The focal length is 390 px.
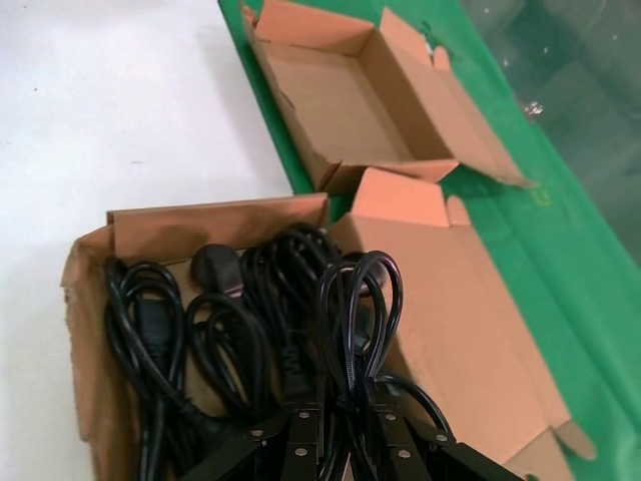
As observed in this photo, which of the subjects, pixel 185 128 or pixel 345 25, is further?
pixel 345 25

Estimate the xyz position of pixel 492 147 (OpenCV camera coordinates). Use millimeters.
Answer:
(270, -152, 623)

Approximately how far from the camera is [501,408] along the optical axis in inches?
13.67

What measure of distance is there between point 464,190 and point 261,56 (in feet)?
1.023

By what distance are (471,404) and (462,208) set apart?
0.838 ft

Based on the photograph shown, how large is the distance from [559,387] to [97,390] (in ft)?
1.473

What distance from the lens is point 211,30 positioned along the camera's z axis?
0.473 metres

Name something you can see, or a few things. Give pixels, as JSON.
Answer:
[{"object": "looped power cord", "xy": [361, 302]}]

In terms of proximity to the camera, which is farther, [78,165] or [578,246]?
[578,246]

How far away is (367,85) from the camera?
556mm

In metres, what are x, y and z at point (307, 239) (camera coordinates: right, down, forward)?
(-0.012, -0.002, 0.310)

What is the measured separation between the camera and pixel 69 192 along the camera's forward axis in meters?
0.300

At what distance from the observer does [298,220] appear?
0.347m

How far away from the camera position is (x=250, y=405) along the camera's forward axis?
26.4 centimetres

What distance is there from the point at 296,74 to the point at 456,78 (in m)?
0.354

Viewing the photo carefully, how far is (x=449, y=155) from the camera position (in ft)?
1.567

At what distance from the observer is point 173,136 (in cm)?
37.0

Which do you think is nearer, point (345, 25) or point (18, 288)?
point (18, 288)
